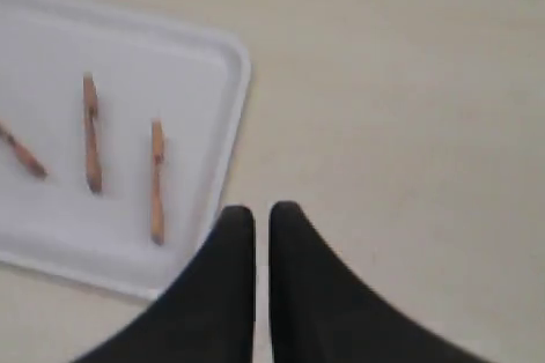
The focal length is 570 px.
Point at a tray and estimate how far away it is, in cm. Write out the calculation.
Position in the image: (21, 44)
Edges: (15, 264), (81, 0)
Apparent size = sqrt((81 - 15)^2 + (264 - 0)^2) = 272 px
Actual size ≈ 20.9 cm
Depth = focal length * actual size / apparent size = 570 * 20.9 / 272 = 43.8 cm
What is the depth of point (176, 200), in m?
0.40
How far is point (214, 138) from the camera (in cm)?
41.9
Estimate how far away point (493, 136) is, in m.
0.43
